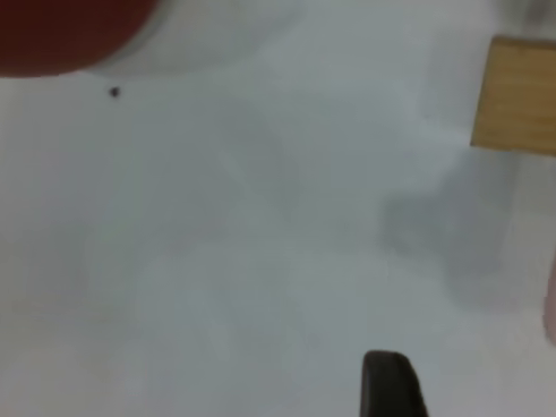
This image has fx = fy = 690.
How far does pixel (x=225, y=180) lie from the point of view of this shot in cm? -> 25.8 cm
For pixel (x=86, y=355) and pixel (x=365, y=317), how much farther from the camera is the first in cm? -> 3.9 cm
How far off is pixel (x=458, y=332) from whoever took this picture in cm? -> 24.5 cm
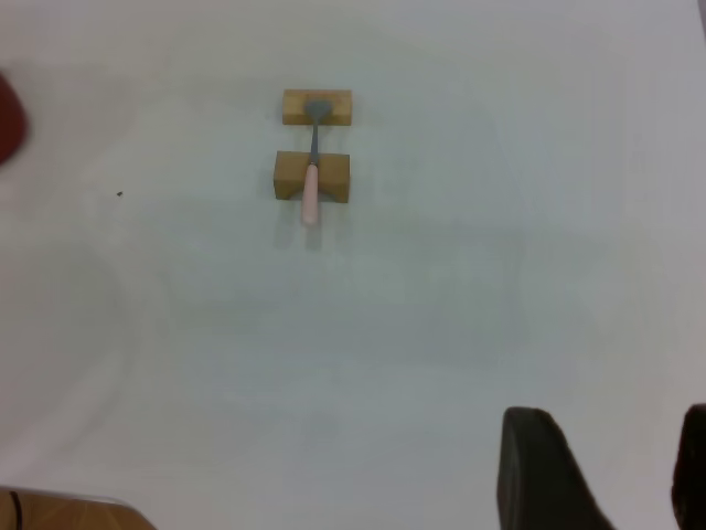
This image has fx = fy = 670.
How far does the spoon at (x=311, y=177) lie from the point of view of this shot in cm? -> 53.4 cm
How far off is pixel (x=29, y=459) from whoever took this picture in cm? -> 46.0 cm
